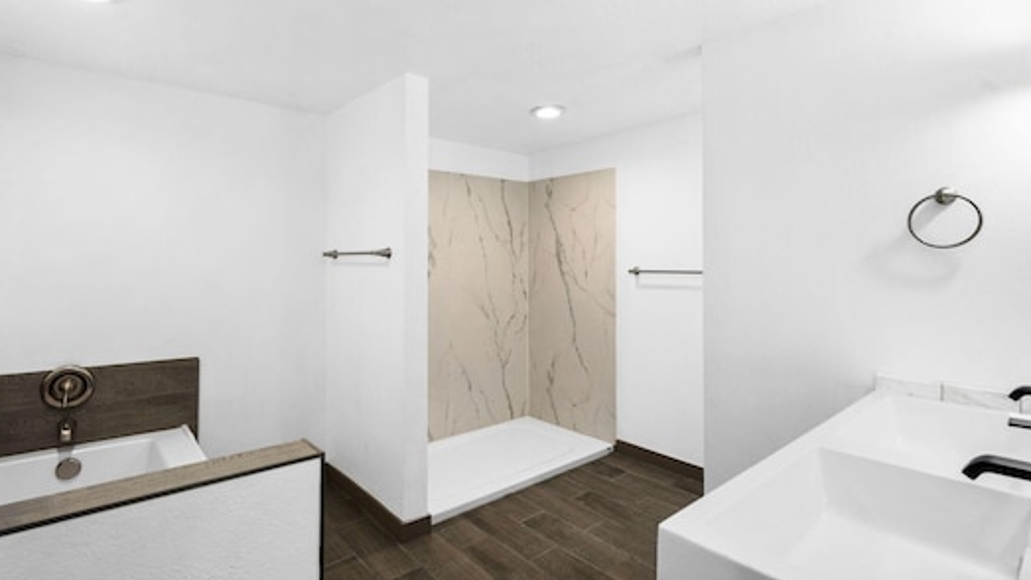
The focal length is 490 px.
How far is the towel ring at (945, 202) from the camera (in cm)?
141.9
